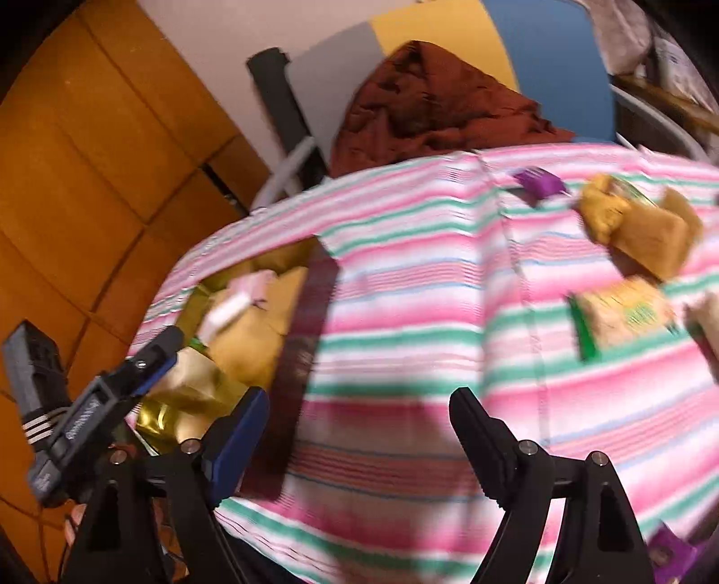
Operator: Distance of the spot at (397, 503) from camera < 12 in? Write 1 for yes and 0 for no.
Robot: 1
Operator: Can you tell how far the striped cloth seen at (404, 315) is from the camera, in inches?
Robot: Approximately 10 in.
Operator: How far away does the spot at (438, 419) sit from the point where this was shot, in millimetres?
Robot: That's 182 mm.
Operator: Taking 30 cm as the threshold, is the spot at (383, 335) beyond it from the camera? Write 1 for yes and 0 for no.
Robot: 0
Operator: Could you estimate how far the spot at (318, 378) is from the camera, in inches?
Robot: It's roughly 10 in from the lens.
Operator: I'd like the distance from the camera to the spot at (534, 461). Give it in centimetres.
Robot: Close to 6 cm.
